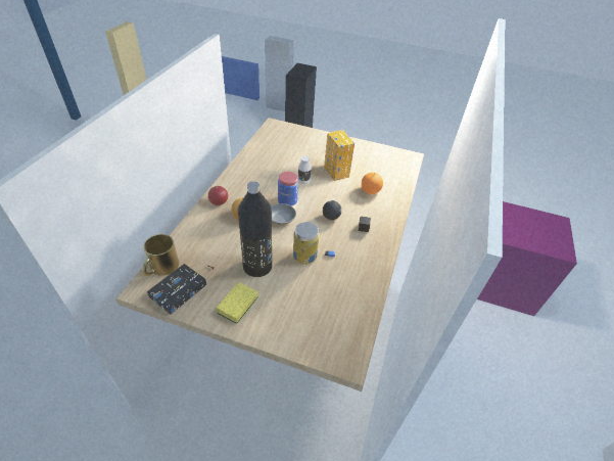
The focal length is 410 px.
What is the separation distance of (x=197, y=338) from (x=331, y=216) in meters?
1.155

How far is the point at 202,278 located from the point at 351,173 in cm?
73.2

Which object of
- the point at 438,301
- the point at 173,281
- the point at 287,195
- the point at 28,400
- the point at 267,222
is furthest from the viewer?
the point at 28,400

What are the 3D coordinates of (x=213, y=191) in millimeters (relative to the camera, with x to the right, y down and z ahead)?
(-316, -130, 1369)

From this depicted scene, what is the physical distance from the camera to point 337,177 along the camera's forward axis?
153.4cm

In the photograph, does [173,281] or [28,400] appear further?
[28,400]

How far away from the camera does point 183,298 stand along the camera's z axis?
1107 mm

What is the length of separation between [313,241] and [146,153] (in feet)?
2.293

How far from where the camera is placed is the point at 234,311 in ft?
3.544

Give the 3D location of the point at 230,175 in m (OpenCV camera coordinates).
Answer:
(-0.288, -0.207, 1.533)

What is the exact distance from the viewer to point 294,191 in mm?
1380

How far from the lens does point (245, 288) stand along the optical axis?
3.720 ft

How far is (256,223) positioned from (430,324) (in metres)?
0.484

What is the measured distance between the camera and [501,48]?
1127 millimetres

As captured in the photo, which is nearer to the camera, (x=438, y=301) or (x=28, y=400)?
(x=438, y=301)

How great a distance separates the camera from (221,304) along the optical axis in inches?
43.07

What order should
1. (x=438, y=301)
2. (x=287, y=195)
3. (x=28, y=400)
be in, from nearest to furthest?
(x=438, y=301) → (x=287, y=195) → (x=28, y=400)

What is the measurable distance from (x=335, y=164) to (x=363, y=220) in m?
0.270

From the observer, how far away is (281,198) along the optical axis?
140.0 centimetres

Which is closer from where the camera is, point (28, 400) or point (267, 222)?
point (267, 222)

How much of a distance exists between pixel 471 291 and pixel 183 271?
80.9cm

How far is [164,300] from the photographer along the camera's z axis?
109.1cm

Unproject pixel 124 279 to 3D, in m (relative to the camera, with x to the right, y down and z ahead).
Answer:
(-0.675, 0.181, 1.500)
